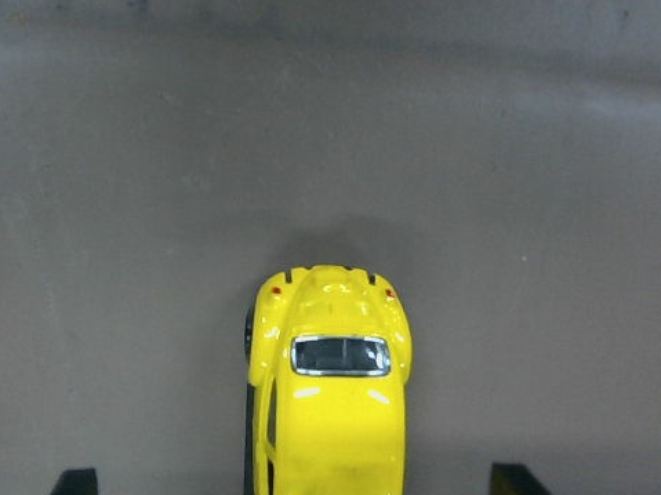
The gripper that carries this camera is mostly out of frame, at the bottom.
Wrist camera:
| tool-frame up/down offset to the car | 34 millimeters up. |
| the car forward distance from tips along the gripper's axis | 16 millimeters. |
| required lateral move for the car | Right. |
